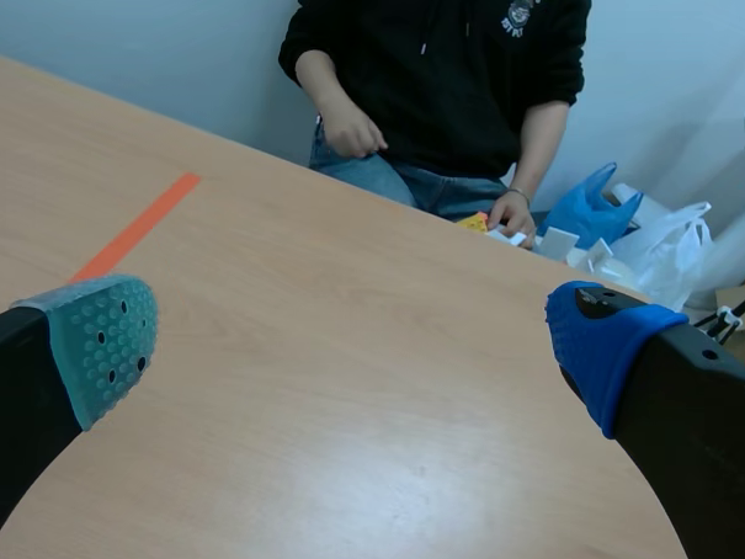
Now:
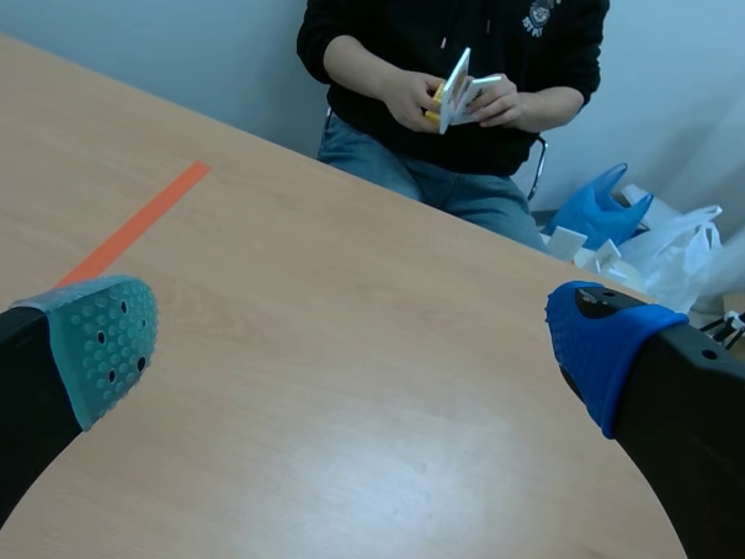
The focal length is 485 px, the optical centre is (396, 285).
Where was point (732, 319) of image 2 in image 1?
[725, 314]
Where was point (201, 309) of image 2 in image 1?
[194, 319]
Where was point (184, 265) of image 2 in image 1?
[176, 275]
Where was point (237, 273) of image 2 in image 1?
[229, 282]
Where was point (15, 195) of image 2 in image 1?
[4, 209]
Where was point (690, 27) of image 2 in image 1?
[673, 27]
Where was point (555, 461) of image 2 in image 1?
[554, 460]
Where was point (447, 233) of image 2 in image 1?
[439, 236]
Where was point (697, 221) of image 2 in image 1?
[687, 217]
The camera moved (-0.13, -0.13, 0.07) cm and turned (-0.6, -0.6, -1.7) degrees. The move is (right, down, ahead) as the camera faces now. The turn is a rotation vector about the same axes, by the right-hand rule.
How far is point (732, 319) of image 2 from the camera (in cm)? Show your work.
In image 1: (725, 314)
Lens distortion: small
Corrected for the turn = (725, 314) rotated by (0.6, 0.6, 1.7) degrees = (731, 319)
Parallax in x = 731 − 732 = -1 px, too small to triangulate
Estimated depth ≈ 132.1 cm
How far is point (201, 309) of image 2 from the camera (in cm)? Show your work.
In image 1: (194, 319)
Lens distortion: small
Corrected for the turn = (194, 319) rotated by (0.6, 0.6, 1.7) degrees = (199, 308)
Parallax in x = 199 − 201 = -2 px, too small to triangulate
Estimated depth ≈ 41.5 cm
